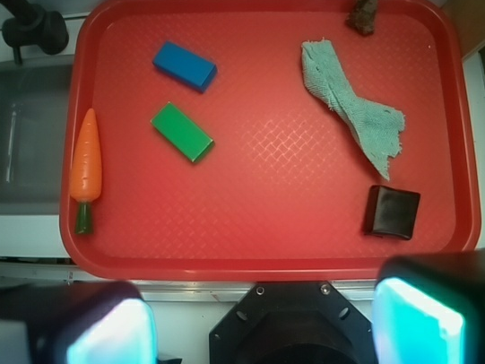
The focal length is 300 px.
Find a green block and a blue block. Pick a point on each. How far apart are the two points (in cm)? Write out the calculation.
Green block: pixel (183, 132), depth ~ 29.0 cm
Blue block: pixel (185, 65), depth ~ 29.8 cm
Difference across the image ~ 6.9 cm
Depth difference = 29.8 - 29.0 = 0.8 cm
Straight-line distance = sqrt(difference across the image**2 + depth difference**2) = sqrt(6.9**2 + 0.8**2) = 6.9 cm
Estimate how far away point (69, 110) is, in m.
0.292
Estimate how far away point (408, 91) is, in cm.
30.9
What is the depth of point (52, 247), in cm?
29.7
